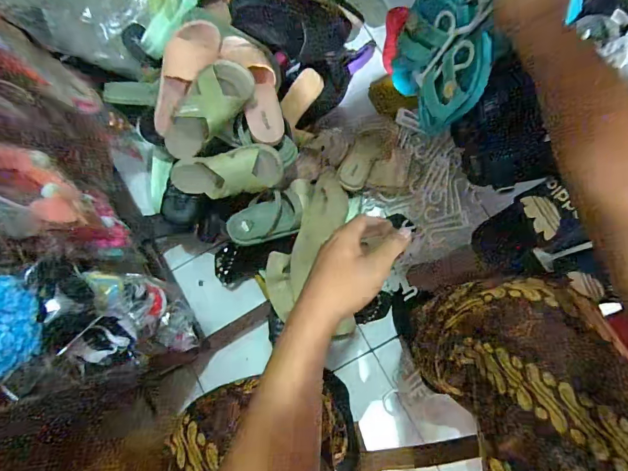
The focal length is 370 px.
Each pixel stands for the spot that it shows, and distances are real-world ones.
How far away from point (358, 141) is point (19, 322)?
68.2cm

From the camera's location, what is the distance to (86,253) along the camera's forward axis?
2.013 ft

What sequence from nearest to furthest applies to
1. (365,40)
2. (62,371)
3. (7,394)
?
(7,394)
(62,371)
(365,40)

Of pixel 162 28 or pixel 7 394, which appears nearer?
pixel 7 394

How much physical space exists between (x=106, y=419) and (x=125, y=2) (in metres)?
0.747

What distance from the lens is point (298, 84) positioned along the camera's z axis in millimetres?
770

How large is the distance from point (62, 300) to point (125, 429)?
8.32 inches

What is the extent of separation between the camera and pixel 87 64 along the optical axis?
788mm

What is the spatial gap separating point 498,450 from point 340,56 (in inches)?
31.11

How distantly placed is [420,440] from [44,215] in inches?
33.57

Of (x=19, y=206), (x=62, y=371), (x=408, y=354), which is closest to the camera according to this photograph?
(x=62, y=371)

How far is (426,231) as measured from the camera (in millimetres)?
895

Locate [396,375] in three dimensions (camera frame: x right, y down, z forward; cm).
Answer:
(19.1, 32.6, 87.1)

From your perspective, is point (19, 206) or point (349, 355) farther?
point (349, 355)

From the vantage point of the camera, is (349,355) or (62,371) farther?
(349,355)

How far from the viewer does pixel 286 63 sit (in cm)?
77.4

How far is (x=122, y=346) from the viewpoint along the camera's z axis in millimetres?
479

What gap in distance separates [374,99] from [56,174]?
71.2cm

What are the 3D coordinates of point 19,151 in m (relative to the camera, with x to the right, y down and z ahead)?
(-0.430, -0.122, 0.546)

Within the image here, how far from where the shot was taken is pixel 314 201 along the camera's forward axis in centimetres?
74.6

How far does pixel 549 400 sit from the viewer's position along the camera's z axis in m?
0.318

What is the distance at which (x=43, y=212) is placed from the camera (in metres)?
0.545

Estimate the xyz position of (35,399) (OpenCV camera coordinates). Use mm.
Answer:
(-285, 168, 383)
